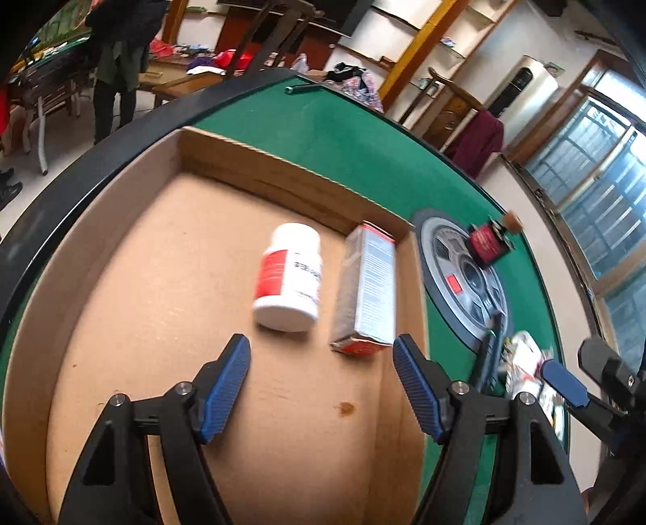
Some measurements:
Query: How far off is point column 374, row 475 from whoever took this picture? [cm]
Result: 11.0 cm
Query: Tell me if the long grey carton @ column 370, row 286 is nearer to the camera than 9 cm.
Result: No
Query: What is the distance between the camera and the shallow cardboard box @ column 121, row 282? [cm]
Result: 11.1 cm
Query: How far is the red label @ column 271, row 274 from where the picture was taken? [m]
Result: 0.127 m
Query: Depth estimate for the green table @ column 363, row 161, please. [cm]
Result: 31.6 cm
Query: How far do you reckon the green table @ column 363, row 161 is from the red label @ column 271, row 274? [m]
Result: 0.258 m
